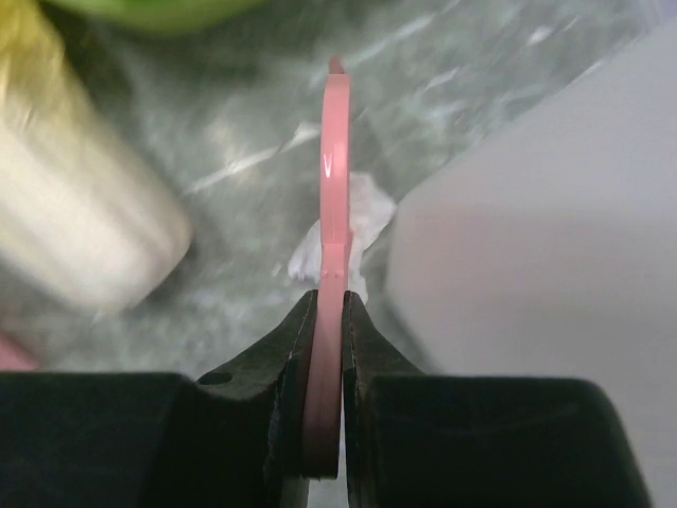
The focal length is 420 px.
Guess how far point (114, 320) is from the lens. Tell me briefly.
Roughly 0.25 m.

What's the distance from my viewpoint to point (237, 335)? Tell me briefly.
About 0.27 m.

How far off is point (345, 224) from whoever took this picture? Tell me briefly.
About 0.15 m.

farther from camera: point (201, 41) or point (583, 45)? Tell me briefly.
That would be point (583, 45).

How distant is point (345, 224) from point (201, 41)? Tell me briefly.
About 0.18 m apart.

